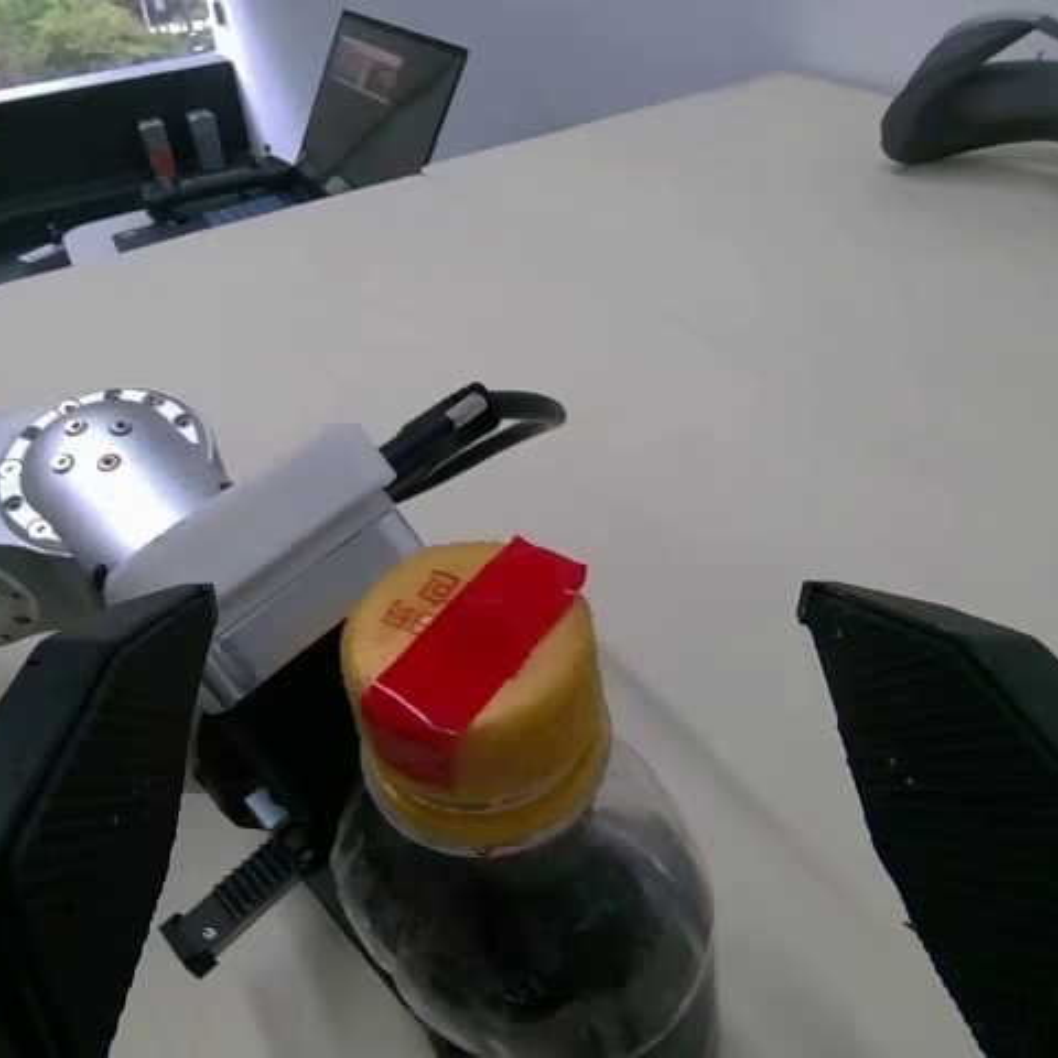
Could a parallel gripper set to 1 cm close around the yellow-and-red cap seen at column 474, row 671?
Answer: no
